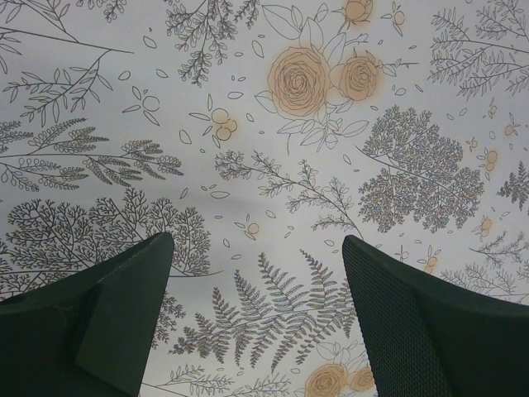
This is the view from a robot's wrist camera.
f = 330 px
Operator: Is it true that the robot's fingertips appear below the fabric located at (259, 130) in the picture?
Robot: Yes.
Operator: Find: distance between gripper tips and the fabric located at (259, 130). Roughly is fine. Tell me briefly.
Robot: The fabric located at (259, 130) is 72 mm away.
